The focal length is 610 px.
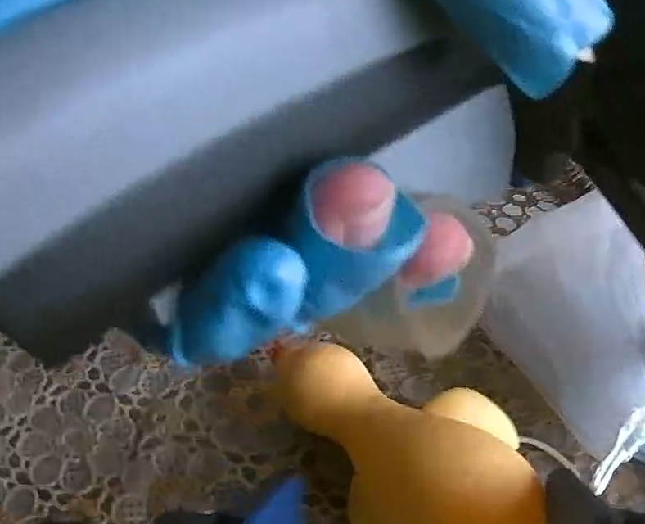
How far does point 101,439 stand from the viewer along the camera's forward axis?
19.3 cm

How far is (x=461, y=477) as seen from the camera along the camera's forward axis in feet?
0.40

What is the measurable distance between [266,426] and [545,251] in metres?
0.12

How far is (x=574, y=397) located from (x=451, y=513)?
3.18 inches

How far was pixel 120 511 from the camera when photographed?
0.17 metres

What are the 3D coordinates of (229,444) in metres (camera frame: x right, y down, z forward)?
(-0.032, 0.059, 0.192)

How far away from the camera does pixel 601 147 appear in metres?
0.13

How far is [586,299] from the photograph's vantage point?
0.20 meters

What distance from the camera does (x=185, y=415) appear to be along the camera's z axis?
0.662ft

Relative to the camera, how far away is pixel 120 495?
176 millimetres

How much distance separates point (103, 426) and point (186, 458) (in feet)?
0.11

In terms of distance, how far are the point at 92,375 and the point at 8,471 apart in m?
0.05

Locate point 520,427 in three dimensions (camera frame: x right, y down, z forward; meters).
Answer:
(0.067, 0.056, 0.194)

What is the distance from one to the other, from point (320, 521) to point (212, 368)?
7.3 cm

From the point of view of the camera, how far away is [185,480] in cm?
18.1

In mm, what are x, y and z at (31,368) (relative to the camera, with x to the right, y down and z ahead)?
(-116, 38, 219)

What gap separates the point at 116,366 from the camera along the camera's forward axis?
0.723ft
